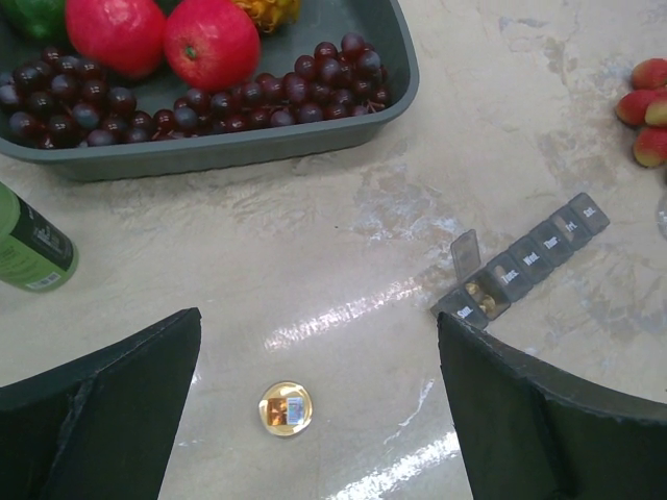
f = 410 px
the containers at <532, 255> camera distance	35.3 cm
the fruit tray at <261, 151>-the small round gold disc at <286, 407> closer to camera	the small round gold disc
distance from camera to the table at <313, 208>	36.2 cm
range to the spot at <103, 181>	34.0 cm
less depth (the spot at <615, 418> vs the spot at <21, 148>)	the spot at <615, 418>
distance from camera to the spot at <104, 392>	8.6 cm
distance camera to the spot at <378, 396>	31.4 cm
